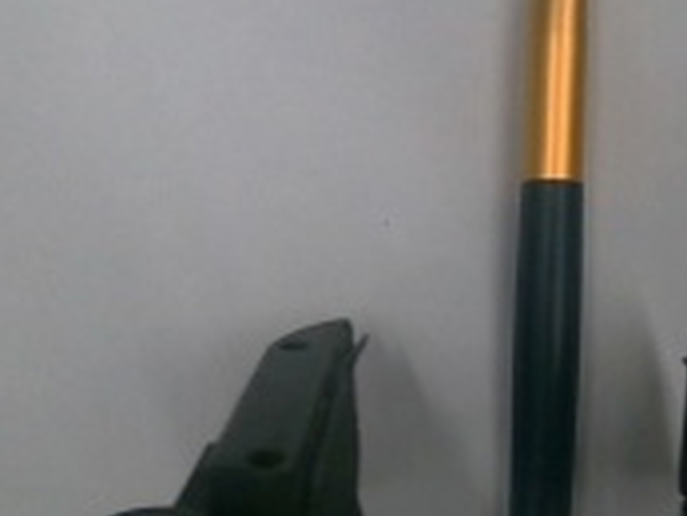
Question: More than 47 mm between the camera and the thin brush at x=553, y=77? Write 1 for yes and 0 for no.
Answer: 1

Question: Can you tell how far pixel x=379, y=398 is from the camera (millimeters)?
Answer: 109

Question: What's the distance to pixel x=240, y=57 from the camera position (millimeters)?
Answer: 111

